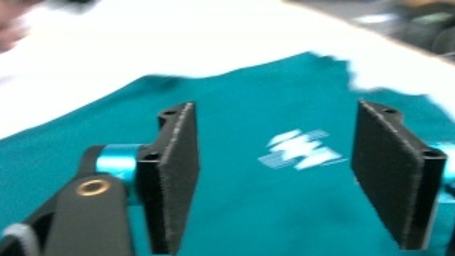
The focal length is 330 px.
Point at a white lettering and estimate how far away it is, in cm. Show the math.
Location: (304, 150)
Edge pixels: (258, 158), (325, 144)
Apparent size = √((325 − 258)² + (158 − 144)²) = 68 px
Actual size ≈ 6.7 cm
Distance from the camera = focal length × actual size / apparent size = 330 × 6.7 / 68 = 32.5 cm
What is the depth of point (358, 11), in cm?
249.9
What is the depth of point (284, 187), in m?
0.277
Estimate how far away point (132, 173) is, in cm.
8.2
